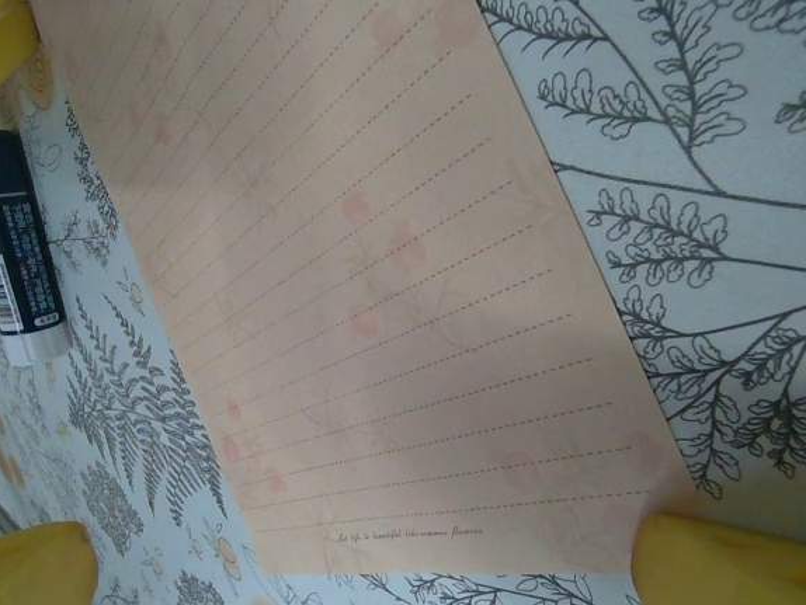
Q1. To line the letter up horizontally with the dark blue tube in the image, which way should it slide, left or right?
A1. left

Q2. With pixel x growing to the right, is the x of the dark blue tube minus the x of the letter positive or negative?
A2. negative

